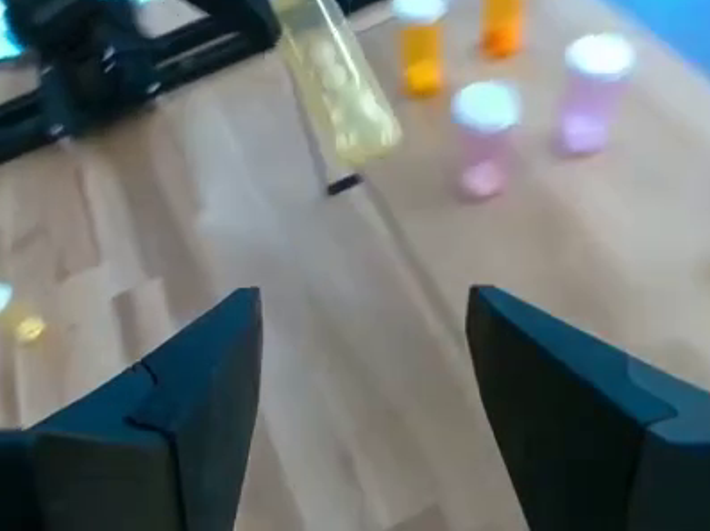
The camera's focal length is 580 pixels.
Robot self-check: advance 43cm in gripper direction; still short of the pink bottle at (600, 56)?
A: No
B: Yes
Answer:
A
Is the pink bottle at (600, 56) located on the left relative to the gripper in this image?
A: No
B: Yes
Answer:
A
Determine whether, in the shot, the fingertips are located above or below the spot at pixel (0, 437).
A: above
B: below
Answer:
A
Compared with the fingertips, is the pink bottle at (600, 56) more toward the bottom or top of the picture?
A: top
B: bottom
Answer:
A
